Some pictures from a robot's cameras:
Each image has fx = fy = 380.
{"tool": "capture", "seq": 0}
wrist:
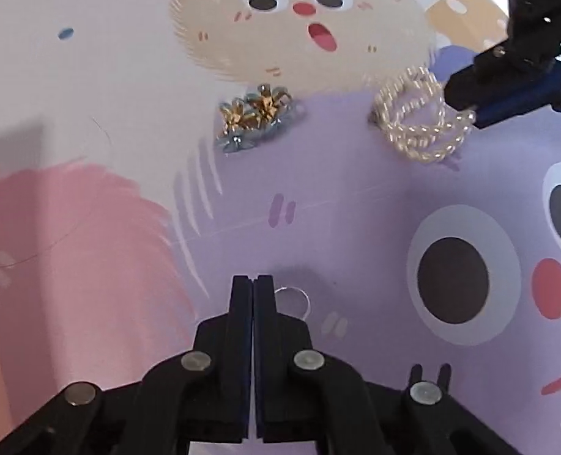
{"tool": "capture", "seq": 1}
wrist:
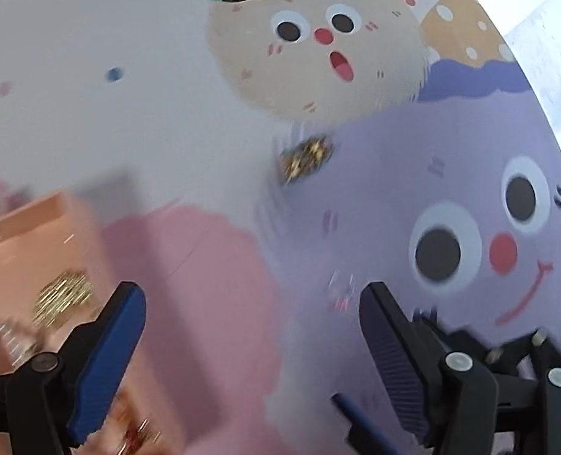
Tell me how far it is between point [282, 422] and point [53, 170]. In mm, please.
approximately 228 mm
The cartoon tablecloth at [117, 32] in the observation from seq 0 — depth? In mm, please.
approximately 191 mm
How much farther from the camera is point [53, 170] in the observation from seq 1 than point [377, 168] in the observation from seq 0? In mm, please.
39 mm
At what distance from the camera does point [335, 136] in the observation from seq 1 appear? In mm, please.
approximately 249 mm
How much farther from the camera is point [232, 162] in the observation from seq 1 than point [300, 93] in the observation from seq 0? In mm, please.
50 mm
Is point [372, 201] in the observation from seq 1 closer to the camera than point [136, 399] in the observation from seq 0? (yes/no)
no
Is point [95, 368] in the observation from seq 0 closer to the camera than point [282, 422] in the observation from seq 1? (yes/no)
yes
